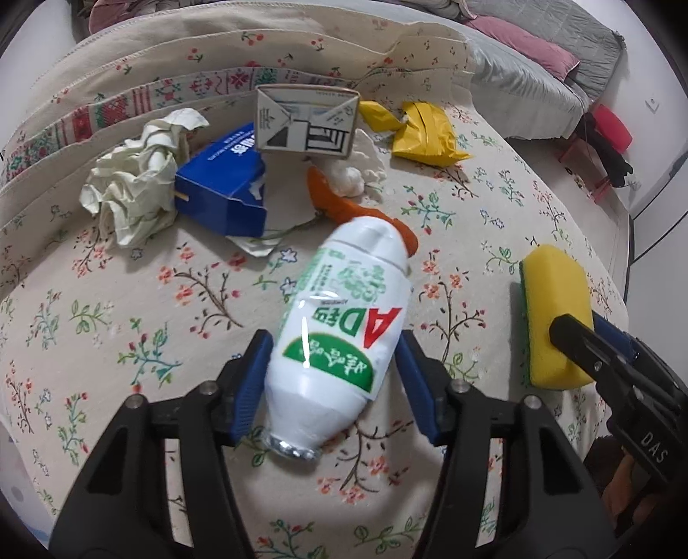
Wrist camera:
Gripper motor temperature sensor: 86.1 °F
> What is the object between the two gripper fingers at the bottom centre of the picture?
A white plastic bottle
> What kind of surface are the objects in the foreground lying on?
A cream floral-patterned cloth
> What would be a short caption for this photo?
Robot grippers among household clutter
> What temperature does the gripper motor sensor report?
The gripper motor sensor reports 86.1 °F.
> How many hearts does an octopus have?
Three
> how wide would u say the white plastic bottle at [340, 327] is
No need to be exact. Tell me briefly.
0.05 m or so.
